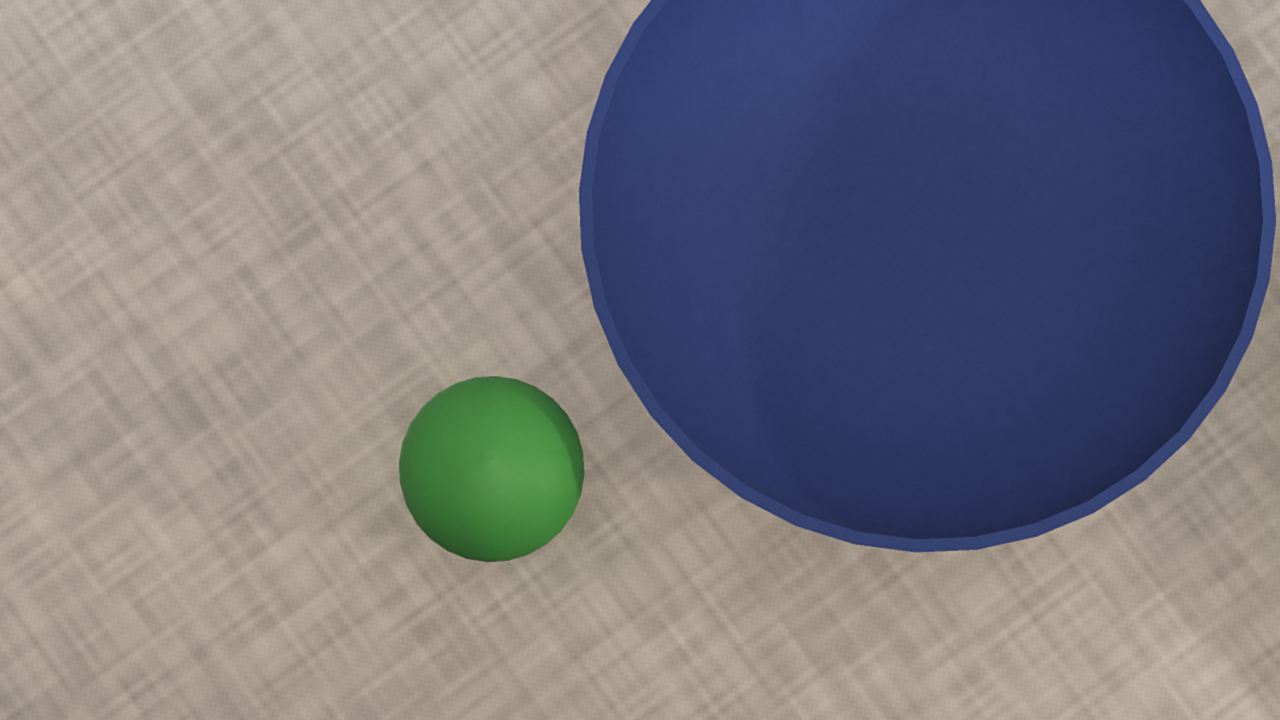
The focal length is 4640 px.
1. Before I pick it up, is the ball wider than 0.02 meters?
Yes.
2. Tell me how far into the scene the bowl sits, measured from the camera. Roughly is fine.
1.10 meters.
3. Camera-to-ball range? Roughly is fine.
1.05 meters.
